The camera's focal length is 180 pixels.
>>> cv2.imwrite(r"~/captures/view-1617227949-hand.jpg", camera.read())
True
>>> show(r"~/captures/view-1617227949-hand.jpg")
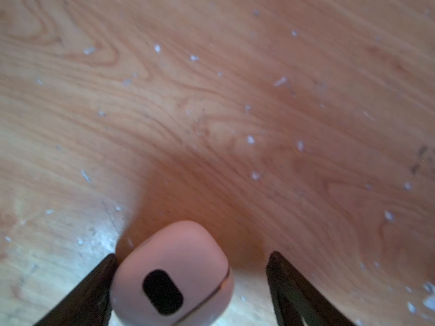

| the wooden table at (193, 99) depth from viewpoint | 9 cm |
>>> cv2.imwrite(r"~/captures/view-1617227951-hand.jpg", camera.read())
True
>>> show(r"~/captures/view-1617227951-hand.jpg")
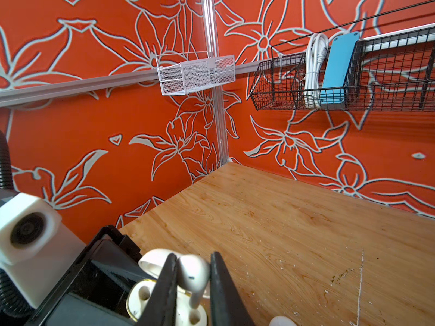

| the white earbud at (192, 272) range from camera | 8 cm |
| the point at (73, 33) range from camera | 43 cm |
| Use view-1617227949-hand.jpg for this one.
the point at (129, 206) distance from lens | 9 cm |
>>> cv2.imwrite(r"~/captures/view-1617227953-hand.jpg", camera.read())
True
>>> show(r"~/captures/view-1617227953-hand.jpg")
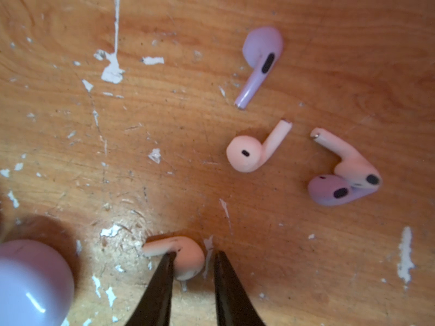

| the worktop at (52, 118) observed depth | 8 cm |
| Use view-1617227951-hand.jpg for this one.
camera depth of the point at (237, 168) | 86 cm |
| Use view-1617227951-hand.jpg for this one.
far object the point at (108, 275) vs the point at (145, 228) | the point at (145, 228) |
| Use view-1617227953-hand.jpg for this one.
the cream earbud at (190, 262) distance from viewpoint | 9 cm |
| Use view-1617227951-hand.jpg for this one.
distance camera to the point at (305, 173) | 72 cm |
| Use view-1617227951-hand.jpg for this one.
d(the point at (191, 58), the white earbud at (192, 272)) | 79 cm |
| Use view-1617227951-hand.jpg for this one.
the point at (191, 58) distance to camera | 72 cm |
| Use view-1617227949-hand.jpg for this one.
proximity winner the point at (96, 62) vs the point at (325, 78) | the point at (96, 62) |
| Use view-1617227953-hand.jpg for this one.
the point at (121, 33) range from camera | 8 cm |
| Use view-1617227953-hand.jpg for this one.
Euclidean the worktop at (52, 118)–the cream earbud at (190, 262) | 10 cm |
